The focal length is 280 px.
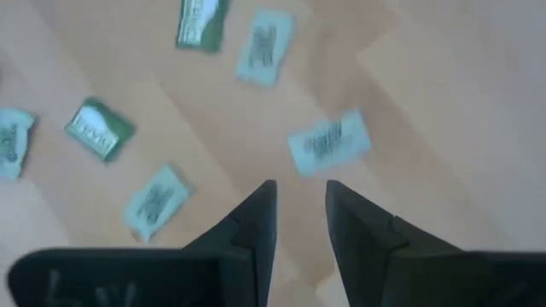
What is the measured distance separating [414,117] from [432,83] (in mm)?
31

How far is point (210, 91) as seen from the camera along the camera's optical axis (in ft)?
0.76

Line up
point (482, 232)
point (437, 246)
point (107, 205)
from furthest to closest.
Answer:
point (107, 205) > point (482, 232) > point (437, 246)

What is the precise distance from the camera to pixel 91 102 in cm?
23.9

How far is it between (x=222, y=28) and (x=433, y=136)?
0.19m

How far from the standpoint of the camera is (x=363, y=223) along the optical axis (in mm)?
70

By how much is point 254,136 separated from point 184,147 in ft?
0.19

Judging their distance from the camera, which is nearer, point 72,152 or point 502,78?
point 502,78

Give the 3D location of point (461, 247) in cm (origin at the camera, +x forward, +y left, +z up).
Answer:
(20.1, -13.8, -7.0)

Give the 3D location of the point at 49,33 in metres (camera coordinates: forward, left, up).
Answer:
(0.248, 0.201, 0.108)

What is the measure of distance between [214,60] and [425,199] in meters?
0.20

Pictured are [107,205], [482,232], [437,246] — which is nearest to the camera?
[437,246]

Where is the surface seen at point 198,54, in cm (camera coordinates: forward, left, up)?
(23.4, 6.3, 8.3)

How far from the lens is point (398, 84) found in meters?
0.22

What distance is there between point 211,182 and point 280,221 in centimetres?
6.4

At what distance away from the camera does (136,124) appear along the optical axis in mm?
235

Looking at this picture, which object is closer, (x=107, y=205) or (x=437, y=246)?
(x=437, y=246)

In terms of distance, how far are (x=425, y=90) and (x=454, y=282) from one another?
0.682 feet

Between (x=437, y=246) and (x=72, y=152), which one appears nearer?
(x=437, y=246)

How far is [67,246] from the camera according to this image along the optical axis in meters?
0.23

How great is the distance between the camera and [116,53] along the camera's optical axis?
241 mm

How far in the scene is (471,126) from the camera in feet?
0.68

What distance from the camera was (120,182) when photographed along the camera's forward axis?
23.2 centimetres
